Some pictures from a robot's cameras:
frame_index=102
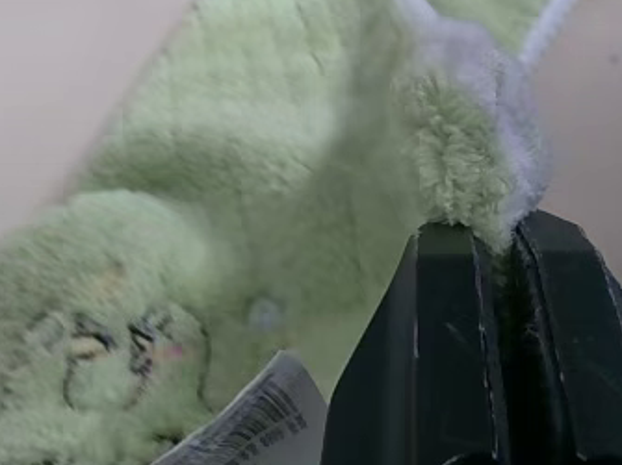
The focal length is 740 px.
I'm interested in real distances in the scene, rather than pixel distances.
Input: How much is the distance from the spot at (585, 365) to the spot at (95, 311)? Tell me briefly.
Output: Estimated: 13.7 cm.
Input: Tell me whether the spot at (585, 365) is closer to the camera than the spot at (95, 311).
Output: Yes
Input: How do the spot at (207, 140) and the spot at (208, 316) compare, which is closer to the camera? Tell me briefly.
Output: Closer: the spot at (208, 316)
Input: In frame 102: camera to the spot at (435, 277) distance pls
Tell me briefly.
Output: Close to 7.4 cm.
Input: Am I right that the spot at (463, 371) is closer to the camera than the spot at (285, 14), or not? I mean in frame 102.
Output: Yes
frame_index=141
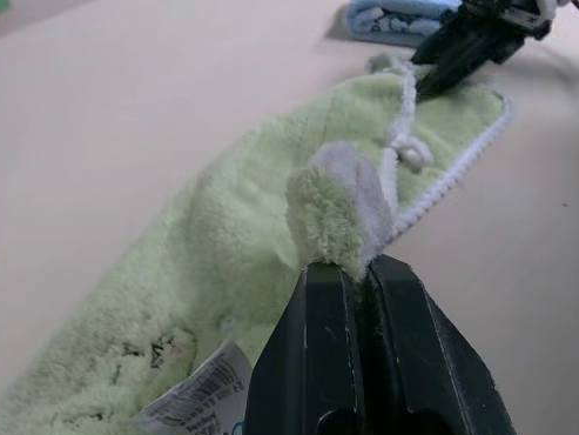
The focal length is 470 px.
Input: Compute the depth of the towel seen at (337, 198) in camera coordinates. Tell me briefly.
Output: 9.5 cm, roughly.
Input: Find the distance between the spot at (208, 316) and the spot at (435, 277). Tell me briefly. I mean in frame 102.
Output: Around 11.9 cm.
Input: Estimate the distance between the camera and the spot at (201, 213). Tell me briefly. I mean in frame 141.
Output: Roughly 21.9 cm.
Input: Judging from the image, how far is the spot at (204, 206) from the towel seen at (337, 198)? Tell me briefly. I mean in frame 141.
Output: About 13.6 cm apart.
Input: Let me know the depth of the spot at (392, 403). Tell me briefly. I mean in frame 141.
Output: It's roughly 6.0 cm from the lens.
